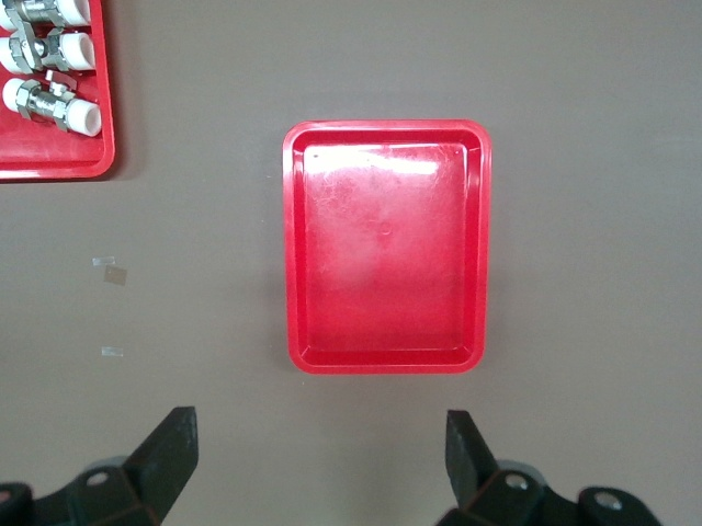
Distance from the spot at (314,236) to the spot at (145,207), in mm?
234 millimetres.
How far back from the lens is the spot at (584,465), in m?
0.620 metres.
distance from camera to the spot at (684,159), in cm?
55.8 centimetres.
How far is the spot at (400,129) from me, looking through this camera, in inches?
20.8 inches.
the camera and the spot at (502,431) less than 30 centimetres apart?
No.
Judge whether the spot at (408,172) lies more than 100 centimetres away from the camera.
No.
